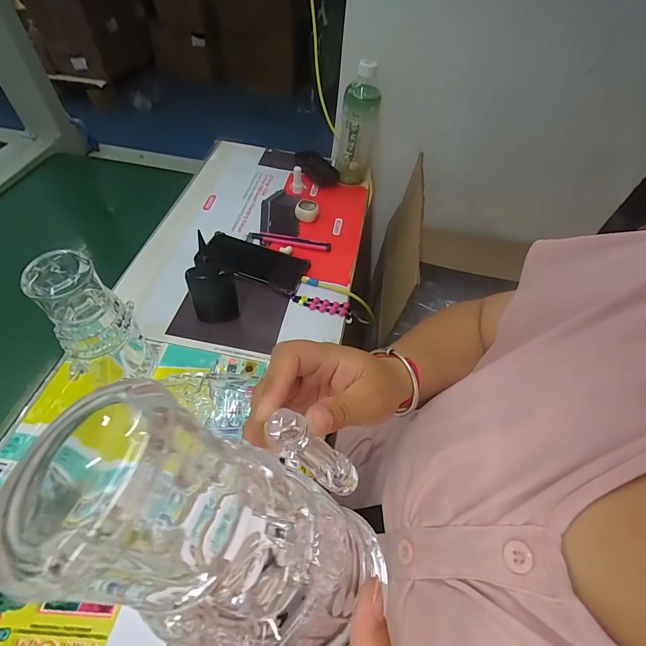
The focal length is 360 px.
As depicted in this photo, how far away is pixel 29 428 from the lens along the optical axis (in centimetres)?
39.0

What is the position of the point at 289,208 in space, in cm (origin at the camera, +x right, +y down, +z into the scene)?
(-6.3, -21.6, 67.0)

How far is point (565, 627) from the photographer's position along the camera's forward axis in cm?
16.0

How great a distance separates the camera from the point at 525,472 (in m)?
0.206

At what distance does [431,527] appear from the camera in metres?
0.232

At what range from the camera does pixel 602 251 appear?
0.827 feet

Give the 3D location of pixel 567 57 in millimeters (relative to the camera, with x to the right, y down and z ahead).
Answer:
(361, -391, 525)

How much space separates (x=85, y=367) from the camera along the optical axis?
1.188 ft

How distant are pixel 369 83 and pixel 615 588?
0.703 metres

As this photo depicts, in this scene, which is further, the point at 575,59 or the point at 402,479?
the point at 575,59

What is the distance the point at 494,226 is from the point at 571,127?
247mm

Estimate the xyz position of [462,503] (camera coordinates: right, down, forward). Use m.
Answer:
(0.088, 0.113, 0.224)

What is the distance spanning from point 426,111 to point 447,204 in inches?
9.37

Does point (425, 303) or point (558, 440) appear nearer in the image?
point (558, 440)

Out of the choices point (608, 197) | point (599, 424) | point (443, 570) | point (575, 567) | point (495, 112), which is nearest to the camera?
point (575, 567)

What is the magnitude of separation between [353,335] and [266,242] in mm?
262

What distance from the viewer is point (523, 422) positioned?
0.220 m

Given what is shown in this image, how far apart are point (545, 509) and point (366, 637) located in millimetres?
114

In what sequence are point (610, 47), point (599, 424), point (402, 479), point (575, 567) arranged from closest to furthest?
point (575, 567) < point (599, 424) < point (402, 479) < point (610, 47)

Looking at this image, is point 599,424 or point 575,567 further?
point 599,424

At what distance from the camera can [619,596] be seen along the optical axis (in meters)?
0.155

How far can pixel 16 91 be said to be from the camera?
68.7 centimetres

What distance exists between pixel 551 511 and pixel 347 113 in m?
0.630
